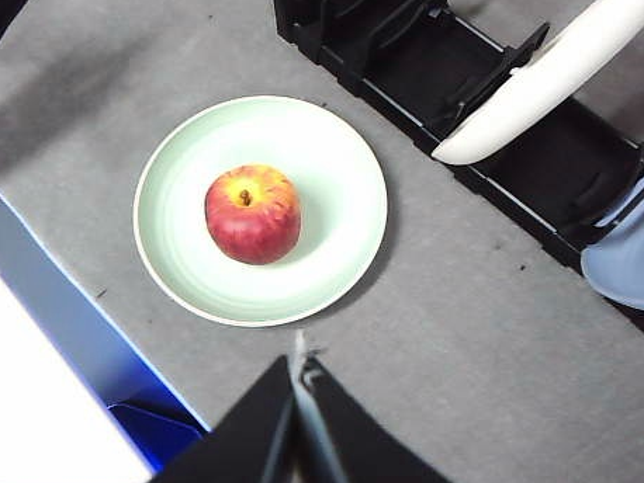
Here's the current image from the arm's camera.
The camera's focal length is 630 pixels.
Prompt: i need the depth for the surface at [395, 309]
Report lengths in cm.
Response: 49.1 cm

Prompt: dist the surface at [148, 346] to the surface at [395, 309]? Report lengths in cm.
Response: 19.1 cm

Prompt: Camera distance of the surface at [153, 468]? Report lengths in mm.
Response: 452 mm

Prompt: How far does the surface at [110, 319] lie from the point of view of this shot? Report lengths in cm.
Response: 48.4 cm

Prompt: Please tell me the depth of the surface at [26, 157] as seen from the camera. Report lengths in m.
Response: 0.541 m

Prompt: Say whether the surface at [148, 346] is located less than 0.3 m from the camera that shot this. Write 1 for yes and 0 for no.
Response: 0

